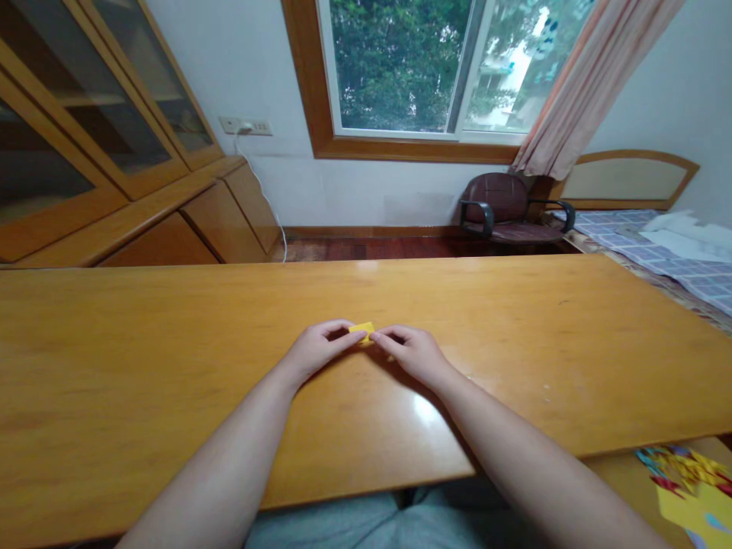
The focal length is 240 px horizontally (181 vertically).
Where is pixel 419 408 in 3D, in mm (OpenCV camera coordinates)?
(74, 240, 316)

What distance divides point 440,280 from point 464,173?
4.692ft

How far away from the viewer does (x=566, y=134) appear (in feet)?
3.84

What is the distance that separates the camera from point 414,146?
1.39 m

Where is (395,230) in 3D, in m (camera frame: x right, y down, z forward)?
(0.247, -0.479, 1.920)

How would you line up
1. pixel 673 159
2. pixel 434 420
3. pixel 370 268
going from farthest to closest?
pixel 673 159 → pixel 370 268 → pixel 434 420

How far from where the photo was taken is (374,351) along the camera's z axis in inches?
15.42

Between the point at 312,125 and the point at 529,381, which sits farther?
the point at 312,125

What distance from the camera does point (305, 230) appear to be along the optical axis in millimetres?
1905

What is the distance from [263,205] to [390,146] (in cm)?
93.3

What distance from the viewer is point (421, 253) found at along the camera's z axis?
1778mm

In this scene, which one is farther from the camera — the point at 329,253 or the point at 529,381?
the point at 329,253

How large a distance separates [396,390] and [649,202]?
247.2 cm

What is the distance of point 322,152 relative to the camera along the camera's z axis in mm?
1446

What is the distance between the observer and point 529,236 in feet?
3.96

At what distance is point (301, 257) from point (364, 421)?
5.370ft

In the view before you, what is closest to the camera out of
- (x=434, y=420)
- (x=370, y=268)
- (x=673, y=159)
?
(x=434, y=420)

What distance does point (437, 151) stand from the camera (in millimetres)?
1428

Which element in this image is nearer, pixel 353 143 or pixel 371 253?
pixel 353 143

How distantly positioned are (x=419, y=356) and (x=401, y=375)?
79 millimetres

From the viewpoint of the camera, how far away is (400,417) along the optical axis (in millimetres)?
312

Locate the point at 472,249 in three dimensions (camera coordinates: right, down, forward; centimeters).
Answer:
(85.7, -26.6, 181.2)

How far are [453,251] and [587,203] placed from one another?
106.5 centimetres
